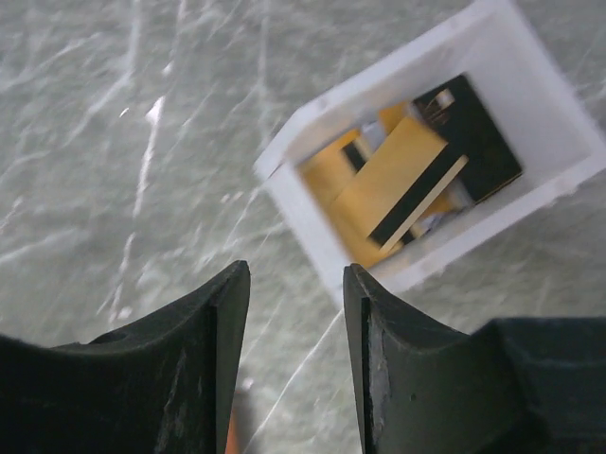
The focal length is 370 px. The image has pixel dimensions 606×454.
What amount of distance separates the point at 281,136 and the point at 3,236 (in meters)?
0.253

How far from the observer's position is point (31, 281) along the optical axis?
30.0 cm

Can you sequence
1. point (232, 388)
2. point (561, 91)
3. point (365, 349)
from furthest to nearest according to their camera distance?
1. point (561, 91)
2. point (232, 388)
3. point (365, 349)

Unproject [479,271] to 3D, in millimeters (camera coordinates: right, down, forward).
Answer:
(130, 37, 284)

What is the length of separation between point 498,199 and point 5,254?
0.390 metres

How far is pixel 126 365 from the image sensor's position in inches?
2.13

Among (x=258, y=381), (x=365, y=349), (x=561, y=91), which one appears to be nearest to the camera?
(x=365, y=349)

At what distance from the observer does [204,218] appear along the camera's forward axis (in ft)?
0.970

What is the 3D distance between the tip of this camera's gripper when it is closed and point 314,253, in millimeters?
104

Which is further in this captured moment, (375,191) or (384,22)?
(384,22)

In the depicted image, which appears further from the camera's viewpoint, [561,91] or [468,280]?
[468,280]

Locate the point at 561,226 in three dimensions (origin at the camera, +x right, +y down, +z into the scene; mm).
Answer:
(193, 2, 283)

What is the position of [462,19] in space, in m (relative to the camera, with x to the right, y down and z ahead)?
(0.089, -0.119, 0.214)

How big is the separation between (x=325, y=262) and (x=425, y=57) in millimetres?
142

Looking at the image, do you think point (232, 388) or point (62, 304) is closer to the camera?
point (232, 388)

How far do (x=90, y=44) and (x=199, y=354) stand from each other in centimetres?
32.4

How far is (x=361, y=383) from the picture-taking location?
109 mm

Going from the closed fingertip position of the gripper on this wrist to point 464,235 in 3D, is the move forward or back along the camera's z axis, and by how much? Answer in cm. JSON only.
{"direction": "forward", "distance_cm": 6.1}

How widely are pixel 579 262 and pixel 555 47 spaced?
0.553 feet

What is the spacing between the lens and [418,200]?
0.264 meters

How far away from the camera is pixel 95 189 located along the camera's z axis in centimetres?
30.1

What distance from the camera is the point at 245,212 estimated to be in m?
0.294

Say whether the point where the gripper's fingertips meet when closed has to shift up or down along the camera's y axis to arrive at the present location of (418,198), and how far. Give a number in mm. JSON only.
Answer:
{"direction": "up", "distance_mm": 35}

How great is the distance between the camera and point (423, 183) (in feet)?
0.863

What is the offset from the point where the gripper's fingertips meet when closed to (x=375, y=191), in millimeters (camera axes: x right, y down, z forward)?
(50, -41, 120)

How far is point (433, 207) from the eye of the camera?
26.9 cm

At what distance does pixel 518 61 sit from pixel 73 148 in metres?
0.332
